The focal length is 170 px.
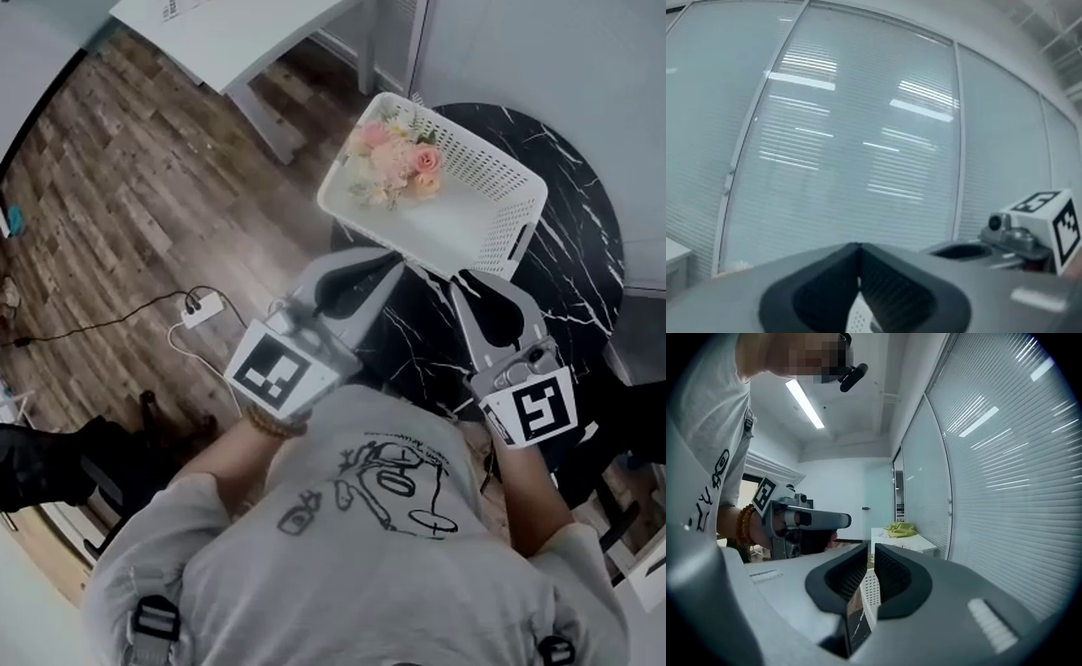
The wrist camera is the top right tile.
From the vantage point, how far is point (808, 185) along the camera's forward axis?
0.756m

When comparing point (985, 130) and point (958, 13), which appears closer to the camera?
point (985, 130)

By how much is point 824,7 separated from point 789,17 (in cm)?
27.8

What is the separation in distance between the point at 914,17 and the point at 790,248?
1725mm

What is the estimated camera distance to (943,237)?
898 mm

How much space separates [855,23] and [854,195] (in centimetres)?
112.5

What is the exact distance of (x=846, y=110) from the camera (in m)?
0.854

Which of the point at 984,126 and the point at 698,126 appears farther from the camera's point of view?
the point at 984,126

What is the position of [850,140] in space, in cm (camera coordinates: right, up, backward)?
(-11.7, 13.1, -83.7)

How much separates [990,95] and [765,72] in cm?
150.9

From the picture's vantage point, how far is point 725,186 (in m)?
0.628

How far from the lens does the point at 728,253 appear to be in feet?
1.969

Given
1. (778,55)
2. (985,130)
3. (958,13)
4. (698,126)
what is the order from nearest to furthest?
(698,126) < (778,55) < (985,130) < (958,13)

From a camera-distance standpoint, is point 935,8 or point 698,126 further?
point 935,8

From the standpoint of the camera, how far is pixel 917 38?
3.529 feet

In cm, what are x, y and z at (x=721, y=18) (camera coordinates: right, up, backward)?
(-105.3, 107.3, -70.8)

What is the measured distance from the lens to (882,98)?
0.919m

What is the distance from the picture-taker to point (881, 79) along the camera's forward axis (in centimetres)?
93.8

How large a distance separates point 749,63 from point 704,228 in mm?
929

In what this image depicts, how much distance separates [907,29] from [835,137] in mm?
1003

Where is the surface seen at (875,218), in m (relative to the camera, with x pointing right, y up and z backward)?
(0.009, -0.249, -0.817)

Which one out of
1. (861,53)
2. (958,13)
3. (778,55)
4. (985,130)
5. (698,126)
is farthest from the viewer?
(958,13)

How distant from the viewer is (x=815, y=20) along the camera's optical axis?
89.9cm
